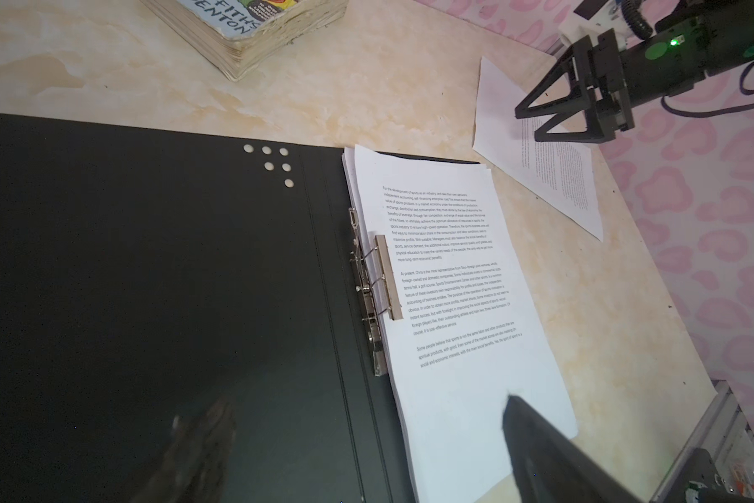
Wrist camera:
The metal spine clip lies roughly 149 mm from the fingertips.
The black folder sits 160 mm from the gripper's fingertips.
